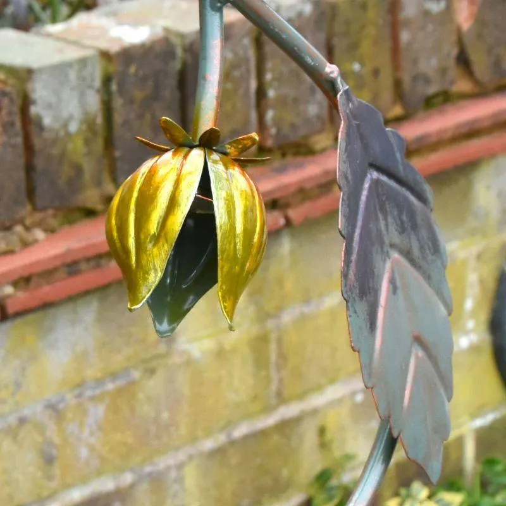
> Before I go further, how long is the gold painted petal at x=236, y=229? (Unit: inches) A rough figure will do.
4
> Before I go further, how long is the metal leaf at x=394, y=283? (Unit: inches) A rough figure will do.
9
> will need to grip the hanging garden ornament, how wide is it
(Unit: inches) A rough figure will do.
3
